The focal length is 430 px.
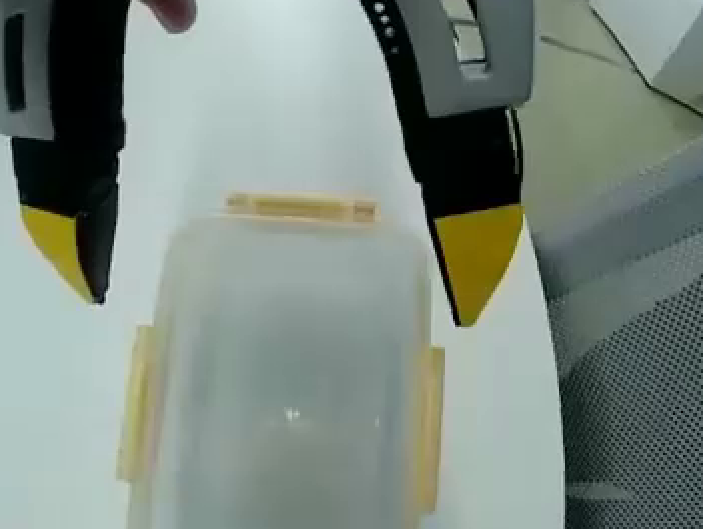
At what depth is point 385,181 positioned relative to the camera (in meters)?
0.278

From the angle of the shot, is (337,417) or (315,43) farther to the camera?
(315,43)

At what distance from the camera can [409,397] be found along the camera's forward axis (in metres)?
0.220

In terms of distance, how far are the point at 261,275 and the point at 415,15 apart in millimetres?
194

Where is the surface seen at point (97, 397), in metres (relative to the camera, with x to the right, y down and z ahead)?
(-0.145, 0.071, 0.203)

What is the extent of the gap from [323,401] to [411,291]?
0.266 feet

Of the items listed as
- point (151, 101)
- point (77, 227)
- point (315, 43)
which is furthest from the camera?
point (315, 43)

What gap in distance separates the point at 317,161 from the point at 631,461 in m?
0.282

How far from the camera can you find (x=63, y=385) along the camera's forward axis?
0.668ft

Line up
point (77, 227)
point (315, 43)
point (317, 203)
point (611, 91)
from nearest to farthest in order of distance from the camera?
point (77, 227), point (317, 203), point (315, 43), point (611, 91)

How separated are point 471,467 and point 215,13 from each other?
1.450 feet

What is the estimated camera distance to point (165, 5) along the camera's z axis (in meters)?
0.104

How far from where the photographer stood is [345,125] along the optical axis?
0.297 metres

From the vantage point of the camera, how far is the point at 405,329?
0.774 ft

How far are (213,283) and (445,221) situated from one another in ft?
0.575

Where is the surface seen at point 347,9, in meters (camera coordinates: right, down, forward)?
(0.003, -0.257, 0.369)

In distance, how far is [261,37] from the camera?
340 mm

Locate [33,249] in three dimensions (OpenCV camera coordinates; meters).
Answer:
(-0.222, -0.022, 0.240)

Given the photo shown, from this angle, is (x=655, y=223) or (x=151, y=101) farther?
(x=151, y=101)

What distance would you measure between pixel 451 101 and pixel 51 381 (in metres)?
0.256

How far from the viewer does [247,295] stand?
0.237 m

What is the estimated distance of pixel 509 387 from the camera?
0.227 meters

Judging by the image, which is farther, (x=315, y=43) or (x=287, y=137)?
(x=315, y=43)
